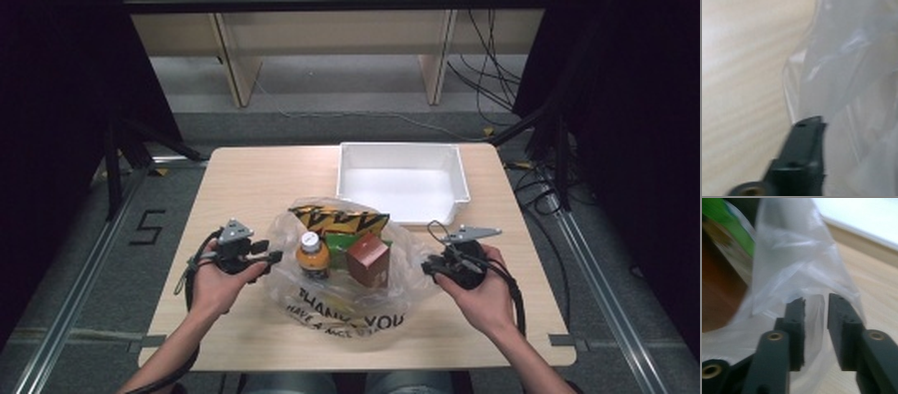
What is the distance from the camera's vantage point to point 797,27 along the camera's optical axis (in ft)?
0.897

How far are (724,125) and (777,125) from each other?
3.4 cm

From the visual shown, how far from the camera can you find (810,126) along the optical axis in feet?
0.334

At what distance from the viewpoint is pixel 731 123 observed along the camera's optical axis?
0.211m

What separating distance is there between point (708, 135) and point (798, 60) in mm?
86

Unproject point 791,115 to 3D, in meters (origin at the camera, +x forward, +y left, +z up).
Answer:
(0.211, 0.005, -0.012)

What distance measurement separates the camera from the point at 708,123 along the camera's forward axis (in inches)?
8.34

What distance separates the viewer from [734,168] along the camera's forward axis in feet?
0.623

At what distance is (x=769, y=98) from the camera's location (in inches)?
8.81

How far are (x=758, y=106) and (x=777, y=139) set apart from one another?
0.100 ft

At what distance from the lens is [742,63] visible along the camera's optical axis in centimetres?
24.7

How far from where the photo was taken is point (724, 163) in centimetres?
19.2

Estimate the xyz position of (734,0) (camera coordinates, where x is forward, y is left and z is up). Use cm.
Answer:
(30.0, 5.7, 8.7)

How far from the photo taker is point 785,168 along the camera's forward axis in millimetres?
76

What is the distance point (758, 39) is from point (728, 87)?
0.055 m

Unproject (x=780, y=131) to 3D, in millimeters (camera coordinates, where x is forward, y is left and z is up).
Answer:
(205, 12, -22)
